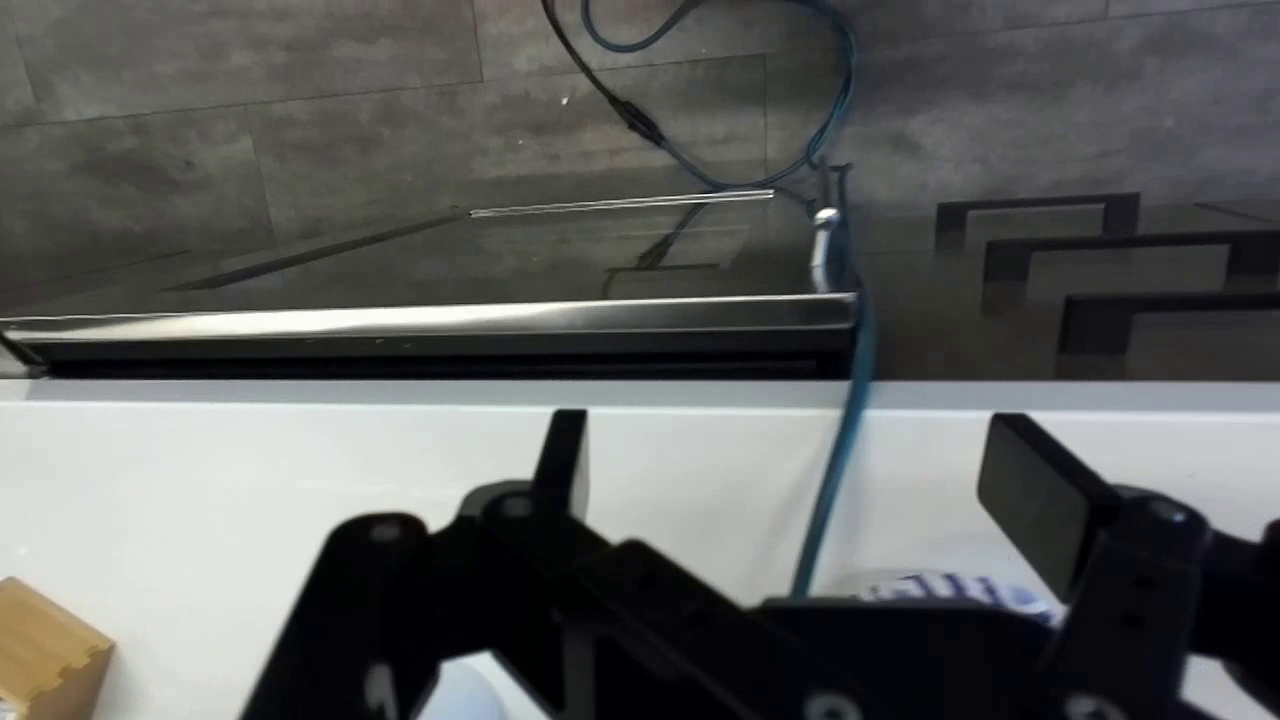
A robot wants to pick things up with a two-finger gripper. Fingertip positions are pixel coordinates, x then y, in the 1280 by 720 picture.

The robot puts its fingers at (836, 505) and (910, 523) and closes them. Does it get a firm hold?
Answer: No

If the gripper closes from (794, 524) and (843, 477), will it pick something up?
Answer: No

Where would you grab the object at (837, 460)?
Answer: [[793, 473], [855, 495]]

